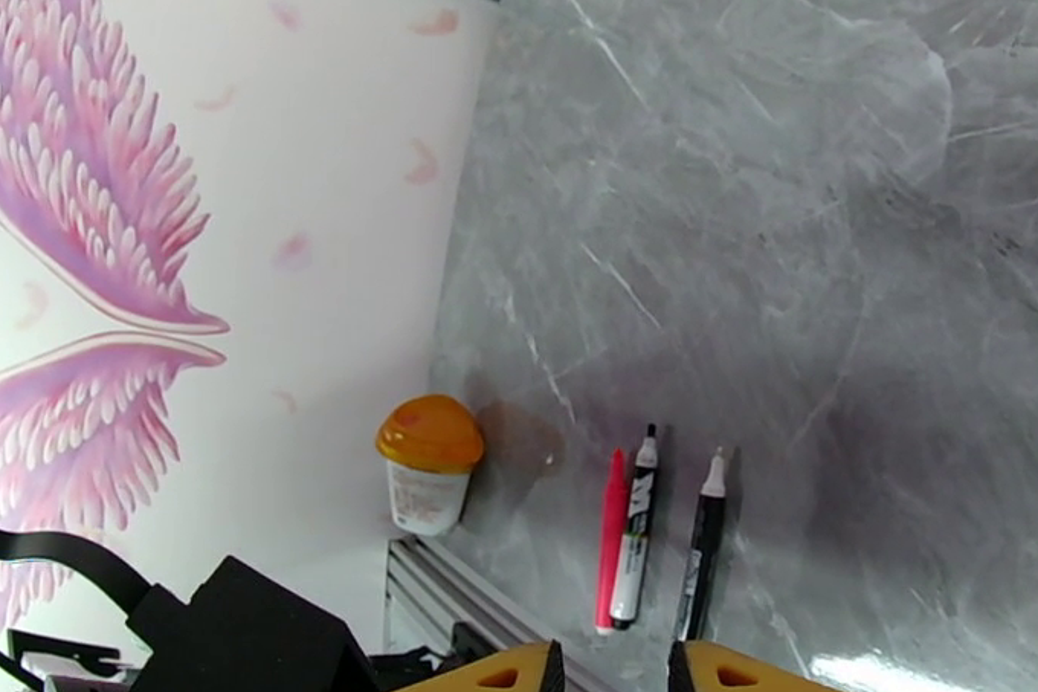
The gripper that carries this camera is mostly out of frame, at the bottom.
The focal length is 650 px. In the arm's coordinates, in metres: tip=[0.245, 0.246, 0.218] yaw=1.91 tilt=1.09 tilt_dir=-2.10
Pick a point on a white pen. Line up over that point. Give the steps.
White pen: at (635, 540)
Spot straight below the gripper: (1016, 545)
Error right in the image: about -0.228 m
Error up in the image: about 0.011 m
Image right, in the arm's axes = (cos(yaw), sin(yaw)) = (cos(1.91), sin(1.91)) = (-0.333, 0.943)
Image up, in the arm's axes = (-sin(yaw), cos(yaw)) = (-0.943, -0.333)
Move = error right * image right + error up * image up = -0.228 * (-0.333, 0.943) + 0.011 * (-0.943, -0.333) = (0.066, -0.219) m
Goal = tip + move = (0.245, 0.246) + (0.066, -0.219) = (0.311, 0.027) m
Distance to move = sqrt(0.066^2 + (-0.219)^2) = 0.229 m
Already lined up (within 0.02 m)? 0.229 >= 0.02, so no
